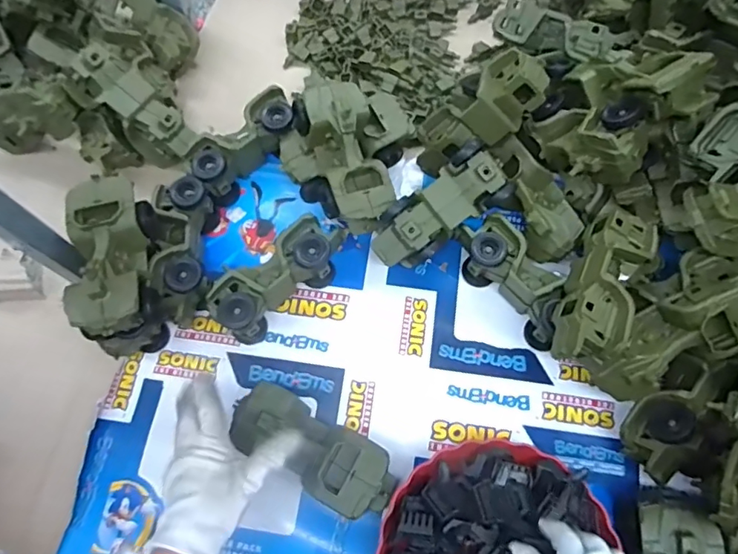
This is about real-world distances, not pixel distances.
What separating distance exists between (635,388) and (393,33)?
24.21 inches

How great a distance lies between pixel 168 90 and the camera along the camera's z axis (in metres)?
0.757

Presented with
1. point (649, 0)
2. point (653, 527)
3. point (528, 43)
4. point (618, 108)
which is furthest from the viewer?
point (528, 43)

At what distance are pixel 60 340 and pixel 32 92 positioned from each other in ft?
1.039

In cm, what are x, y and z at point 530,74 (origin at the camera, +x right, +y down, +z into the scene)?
(19.1, -23.9, 61.2)

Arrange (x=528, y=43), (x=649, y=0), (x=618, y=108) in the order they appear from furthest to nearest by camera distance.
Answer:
(x=528, y=43)
(x=649, y=0)
(x=618, y=108)

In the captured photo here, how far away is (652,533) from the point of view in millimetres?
512

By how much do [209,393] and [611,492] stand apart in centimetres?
45.1

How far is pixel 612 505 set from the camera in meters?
0.568

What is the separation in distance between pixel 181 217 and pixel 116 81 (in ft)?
0.728

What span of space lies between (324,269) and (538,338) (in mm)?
271

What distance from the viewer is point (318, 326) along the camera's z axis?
0.669 meters

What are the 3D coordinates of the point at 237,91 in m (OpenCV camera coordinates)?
(-0.205, -0.288, 0.805)

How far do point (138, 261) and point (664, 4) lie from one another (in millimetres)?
705

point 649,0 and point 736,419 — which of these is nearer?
point 736,419

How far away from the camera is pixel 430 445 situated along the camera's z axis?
0.611 meters

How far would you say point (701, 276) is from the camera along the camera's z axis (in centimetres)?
57.8

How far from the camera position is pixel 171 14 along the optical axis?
791 mm

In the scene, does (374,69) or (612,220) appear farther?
(374,69)

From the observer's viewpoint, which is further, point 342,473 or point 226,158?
point 226,158

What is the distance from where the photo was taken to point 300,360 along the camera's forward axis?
2.144 ft

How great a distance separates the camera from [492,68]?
2.109ft

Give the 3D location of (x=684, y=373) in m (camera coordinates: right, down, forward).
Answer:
(0.354, 0.108, 0.582)
